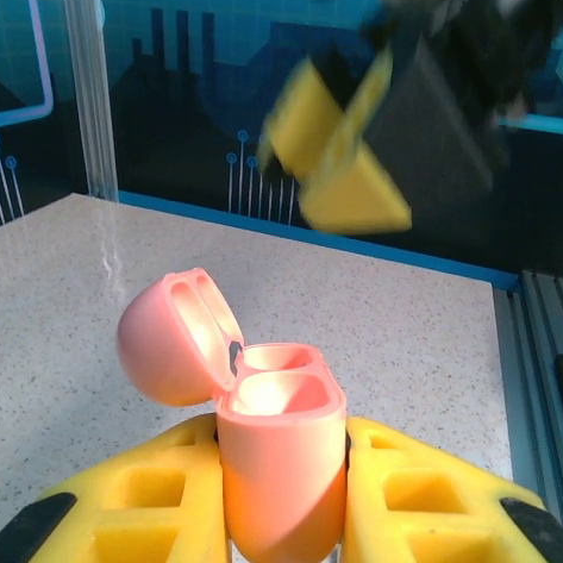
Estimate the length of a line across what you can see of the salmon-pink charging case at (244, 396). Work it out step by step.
Physical size: about 4.9 cm
Edge pixels: (167, 275), (336, 542)
Size in the image = sqrt((336 - 167)^2 + (542 - 275)^2) = 316 px
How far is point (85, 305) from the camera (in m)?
0.53
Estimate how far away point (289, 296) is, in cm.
57.4
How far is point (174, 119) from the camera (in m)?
0.76
